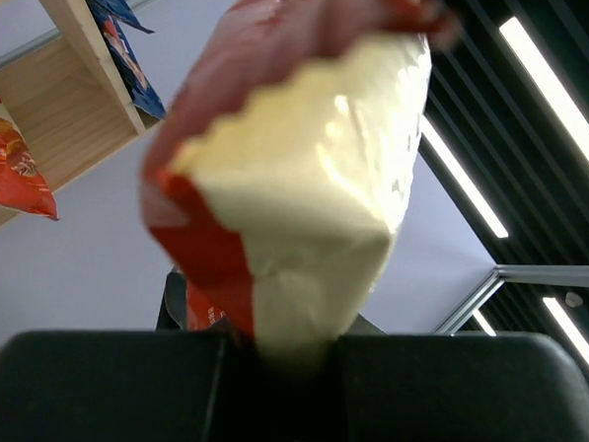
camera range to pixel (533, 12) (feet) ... 5.1
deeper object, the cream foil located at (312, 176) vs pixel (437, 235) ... pixel (437, 235)
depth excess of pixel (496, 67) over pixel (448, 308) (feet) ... 3.0
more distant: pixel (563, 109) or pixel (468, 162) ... pixel (468, 162)
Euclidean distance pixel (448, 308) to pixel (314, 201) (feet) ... 3.2
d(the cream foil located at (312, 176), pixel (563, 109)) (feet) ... 7.0
